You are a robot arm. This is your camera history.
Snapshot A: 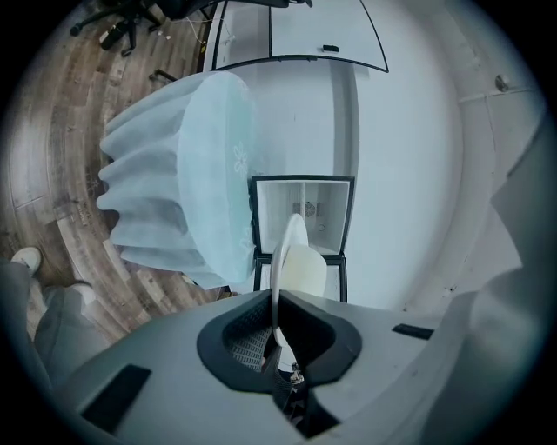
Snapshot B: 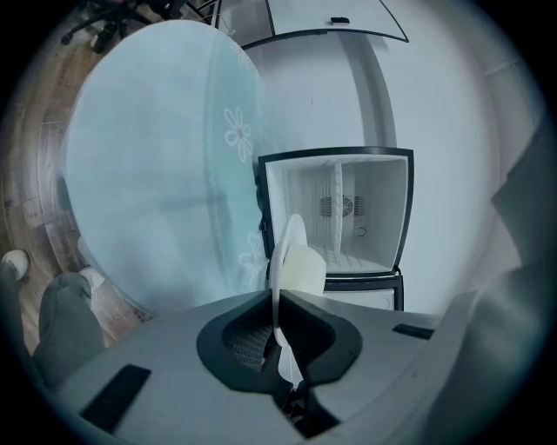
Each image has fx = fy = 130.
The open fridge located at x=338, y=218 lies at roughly 0.407 meters from the camera.
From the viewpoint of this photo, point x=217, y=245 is 0.227 meters away.
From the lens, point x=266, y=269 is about 0.446 meters away.
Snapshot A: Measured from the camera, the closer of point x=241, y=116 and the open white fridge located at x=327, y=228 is point x=241, y=116.
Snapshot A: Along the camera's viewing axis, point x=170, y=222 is 0.230 meters out.
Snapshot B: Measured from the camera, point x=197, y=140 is 0.176 meters away.
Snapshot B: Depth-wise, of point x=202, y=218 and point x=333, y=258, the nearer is point x=202, y=218.
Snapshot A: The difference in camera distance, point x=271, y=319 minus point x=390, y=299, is -1.362 meters.
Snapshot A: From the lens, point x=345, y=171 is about 1.026 meters away.
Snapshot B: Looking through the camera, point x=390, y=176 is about 0.341 meters away.
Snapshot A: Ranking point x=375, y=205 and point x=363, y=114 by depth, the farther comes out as point x=375, y=205.
